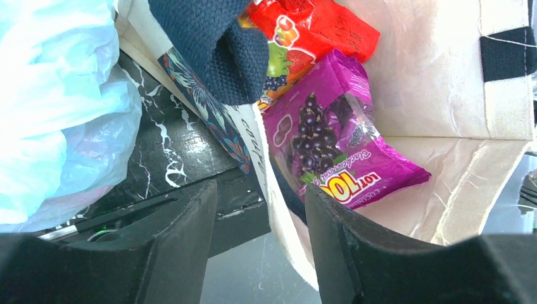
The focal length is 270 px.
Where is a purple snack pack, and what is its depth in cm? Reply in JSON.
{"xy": [330, 151], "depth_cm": 26.4}
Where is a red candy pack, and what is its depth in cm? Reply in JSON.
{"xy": [308, 28], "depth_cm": 25.7}
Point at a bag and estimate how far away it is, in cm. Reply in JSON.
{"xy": [450, 78], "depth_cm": 24.2}
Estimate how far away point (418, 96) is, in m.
0.276
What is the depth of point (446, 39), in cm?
24.2
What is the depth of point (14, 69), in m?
0.133
